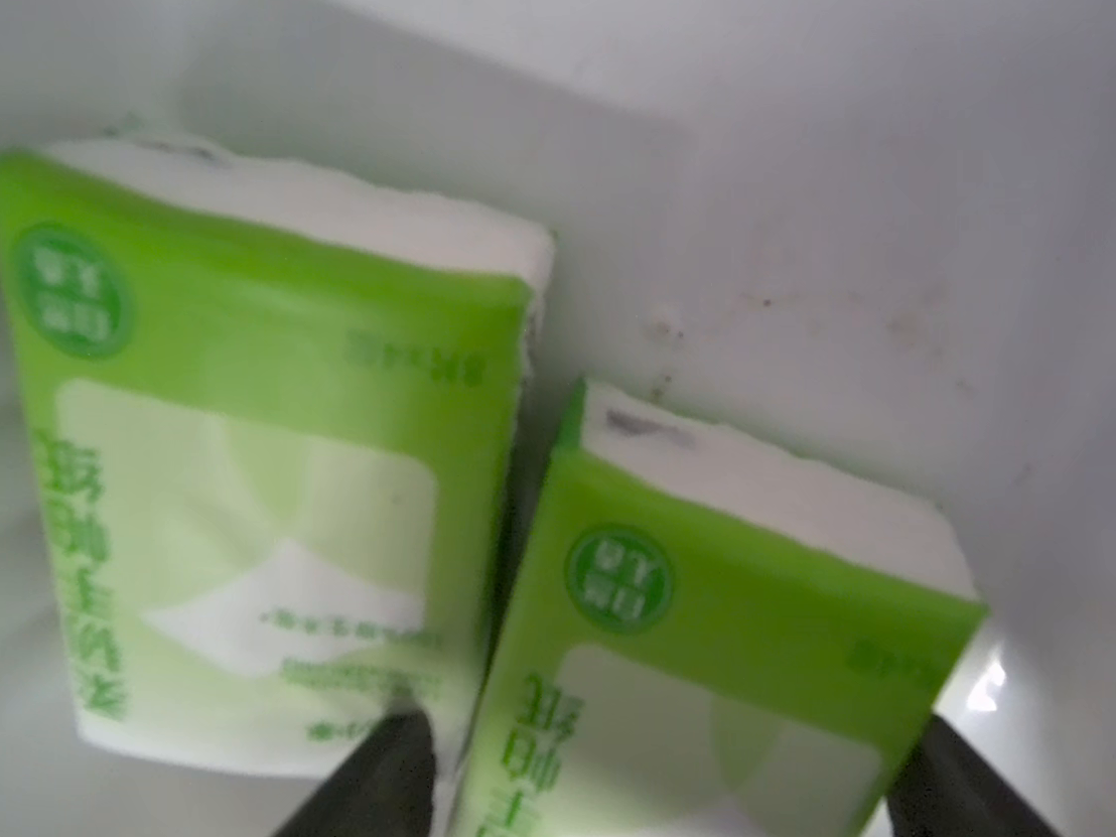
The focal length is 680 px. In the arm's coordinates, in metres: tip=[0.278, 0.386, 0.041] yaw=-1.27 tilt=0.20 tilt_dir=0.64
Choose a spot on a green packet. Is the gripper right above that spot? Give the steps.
Green packet: at (746, 612)
Spot straight below the gripper: (664, 762)
Error right in the picture ≈ 0.009 m
Error up in the picture ≈ 0.029 m
Picture right, in the arm's axes = (cos(yaw), sin(yaw)) = (cos(-1.27), sin(-1.27)) = (0.296, -0.955)
Picture up, in the arm's axes = (-sin(yaw), cos(yaw)) = (0.955, 0.296)
Move = error right × picture right + error up × picture up = 0.009 × (0.296, -0.955) + 0.029 × (0.955, 0.296) = (0.030, 0.000) m
New position = tip + move = (0.278, 0.386) + (0.030, 0.000) = (0.308, 0.386) m
Distance to move = √(0.030² + 0.000²) = 0.030 m
Lined up (within 0.02 m)? 0.030 ≥ 0.02, so no
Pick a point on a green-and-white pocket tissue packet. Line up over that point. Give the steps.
Green-and-white pocket tissue packet: at (270, 323)
Spot straight below the gripper: (664, 762)
Error right in the picture ≈ -0.042 m
Error up in the picture ≈ 0.059 m
Picture right, in the arm's axes = (cos(yaw), sin(yaw)) = (cos(-1.27), sin(-1.27)) = (0.296, -0.955)
Picture up, in the arm's axes = (-sin(yaw), cos(yaw)) = (0.955, 0.296)
Move = error right × picture right + error up × picture up = -0.042 × (0.296, -0.955) + 0.059 × (0.955, 0.296) = (0.044, 0.058) m
New position = tip + move = (0.278, 0.386) + (0.044, 0.058) = (0.322, 0.444) m
Distance to move = √(0.044² + 0.058²) = 0.073 m
Already lined up (within 0.02 m)? 0.073 ≥ 0.02, so no
